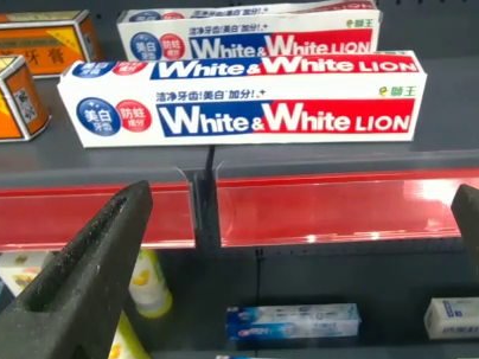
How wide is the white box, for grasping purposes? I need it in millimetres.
roughly 49 mm

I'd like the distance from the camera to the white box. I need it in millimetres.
roughly 226 mm

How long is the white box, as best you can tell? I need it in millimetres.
roughly 208 mm

